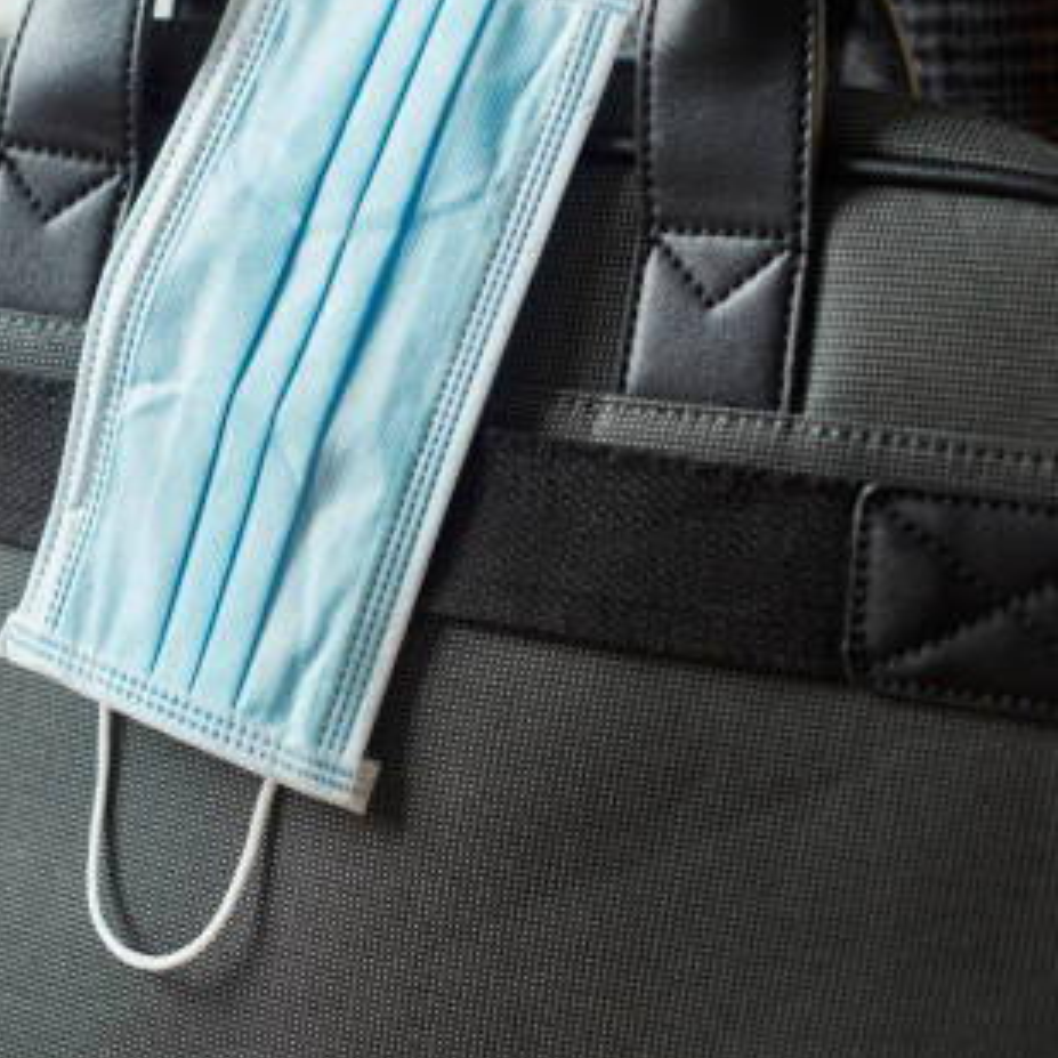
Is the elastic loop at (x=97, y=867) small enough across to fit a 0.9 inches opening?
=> Nope
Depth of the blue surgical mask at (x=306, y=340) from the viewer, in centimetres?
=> Approximately 72.9 centimetres.
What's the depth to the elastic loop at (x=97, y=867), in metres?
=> 0.739 metres.
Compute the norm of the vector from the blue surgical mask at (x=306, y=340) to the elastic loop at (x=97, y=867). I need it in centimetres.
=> Straight line: 13.0 centimetres.
